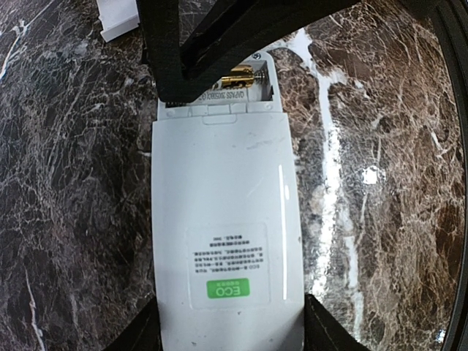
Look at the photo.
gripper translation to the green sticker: left: 0.1 cm, then up: 1.8 cm, then back: 0.4 cm
